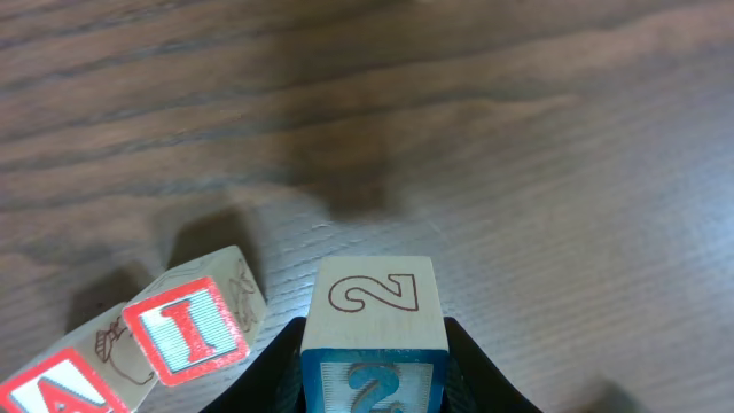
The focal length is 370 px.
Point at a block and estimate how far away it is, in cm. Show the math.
Position in the image: (375, 343)
Opposite edges: (304, 334), (445, 334)
Size in the image = 445 − 304 = 141 px
Real size ≈ 2.9 cm
Depth = focal length × real size ÷ size in the image = 370 × 2.9 ÷ 141 = 7.6 cm
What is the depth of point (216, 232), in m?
0.137
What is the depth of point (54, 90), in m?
0.123
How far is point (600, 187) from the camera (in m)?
0.146
